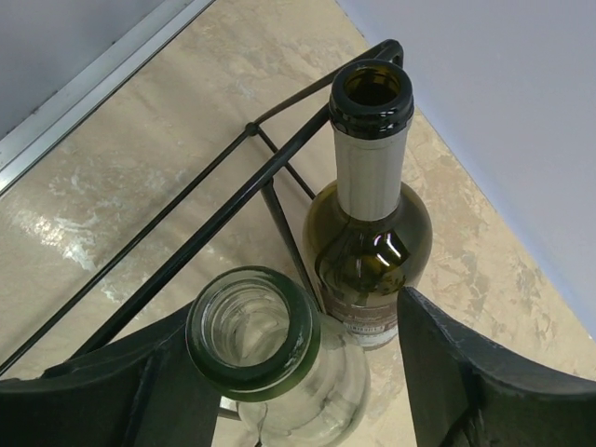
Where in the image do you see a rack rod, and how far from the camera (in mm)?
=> (209, 223), 137 millimeters
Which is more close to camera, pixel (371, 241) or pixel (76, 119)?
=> pixel (371, 241)
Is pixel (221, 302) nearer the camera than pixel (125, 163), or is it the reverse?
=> pixel (221, 302)
